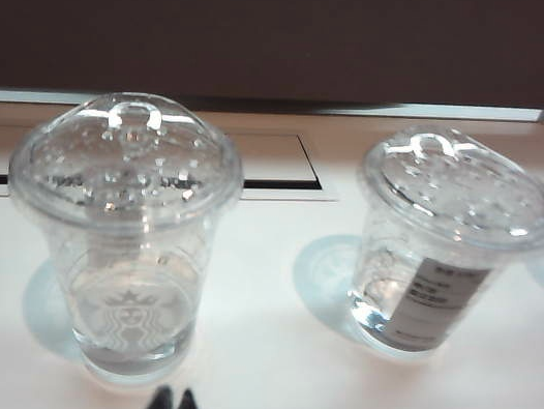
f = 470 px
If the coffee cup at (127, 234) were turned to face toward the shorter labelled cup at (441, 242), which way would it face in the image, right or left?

Right

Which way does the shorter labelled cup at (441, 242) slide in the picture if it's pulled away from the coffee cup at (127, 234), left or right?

Right

